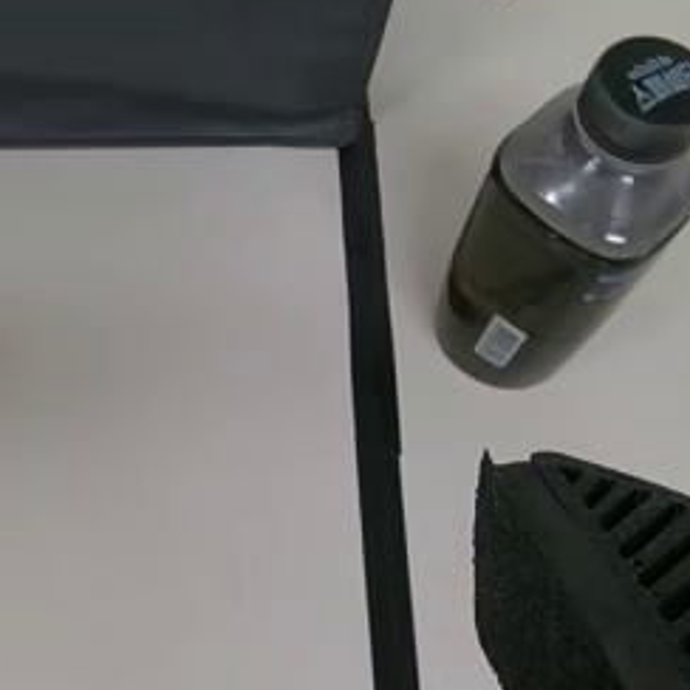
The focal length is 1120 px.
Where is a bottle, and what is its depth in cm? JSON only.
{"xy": [592, 185], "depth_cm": 37.0}
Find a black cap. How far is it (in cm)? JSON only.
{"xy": [648, 91], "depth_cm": 34.9}
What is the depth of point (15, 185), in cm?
52.2
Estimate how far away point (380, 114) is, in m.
0.549
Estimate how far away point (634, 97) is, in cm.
34.8
